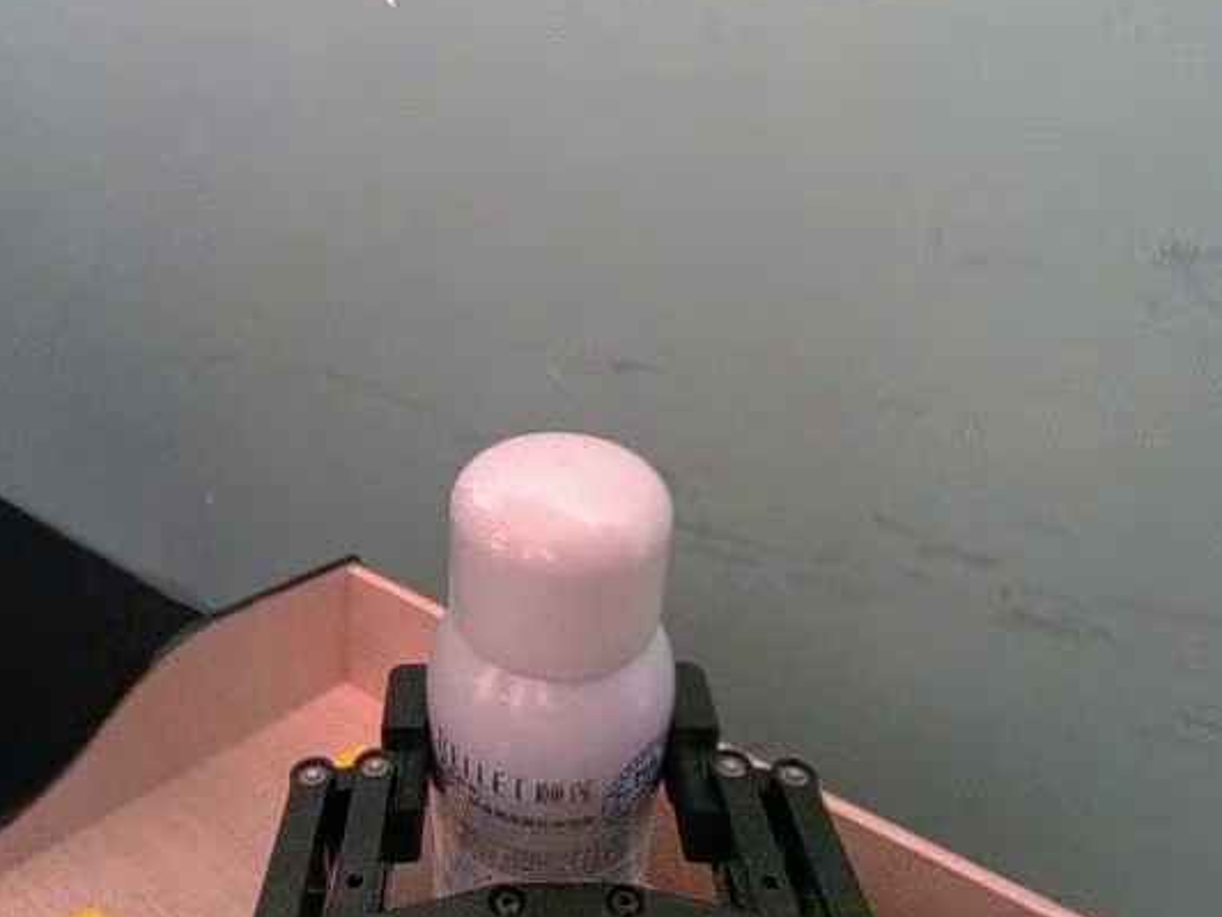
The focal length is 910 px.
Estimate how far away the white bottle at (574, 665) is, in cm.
14.3
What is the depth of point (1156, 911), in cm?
29.2
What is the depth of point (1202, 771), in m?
0.275
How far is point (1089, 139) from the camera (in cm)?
25.4
